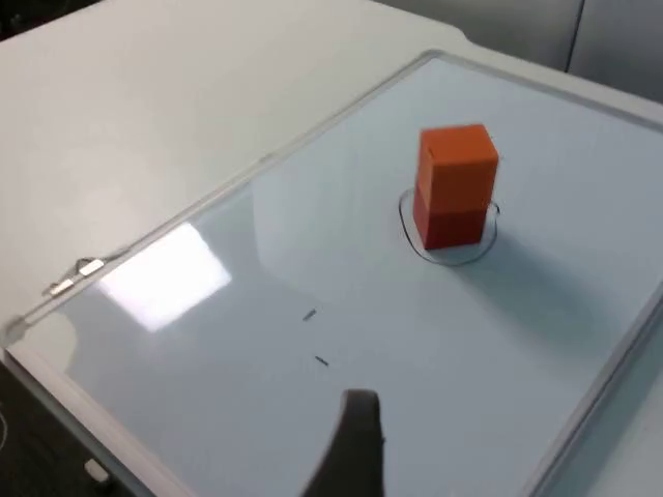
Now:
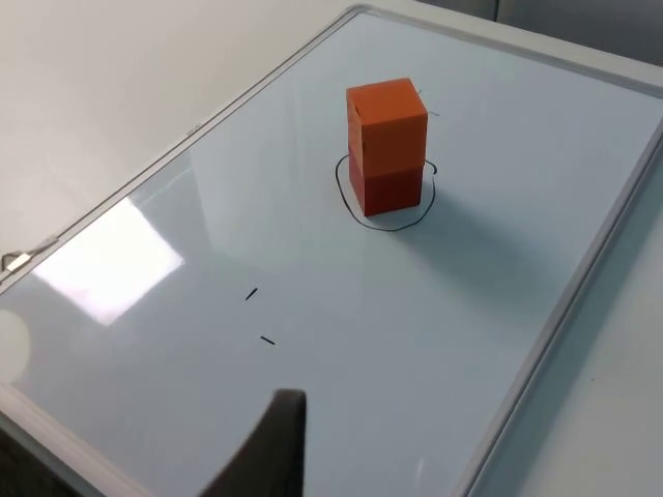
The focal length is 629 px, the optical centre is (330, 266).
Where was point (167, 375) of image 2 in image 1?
[221, 385]
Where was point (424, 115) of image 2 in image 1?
[495, 159]
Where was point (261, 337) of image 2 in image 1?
[315, 357]
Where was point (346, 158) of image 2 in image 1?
[411, 194]
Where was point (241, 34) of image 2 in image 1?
[318, 72]
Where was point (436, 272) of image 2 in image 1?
[494, 312]
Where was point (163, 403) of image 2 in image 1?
[215, 412]
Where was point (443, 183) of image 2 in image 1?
[506, 224]
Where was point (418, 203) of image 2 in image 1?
[478, 241]
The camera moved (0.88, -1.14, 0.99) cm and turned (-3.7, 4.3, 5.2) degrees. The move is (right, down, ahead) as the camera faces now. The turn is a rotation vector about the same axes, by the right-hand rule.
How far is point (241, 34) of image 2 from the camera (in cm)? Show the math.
In image 1: (318, 72)
Lens distortion: small
Corrected for the turn = (318, 72) rotated by (3.7, -4.3, -5.2) degrees = (250, 30)
Shift in x = 250 - 241 = 9 px, too small to triangulate
Depth ≈ 75.7 cm
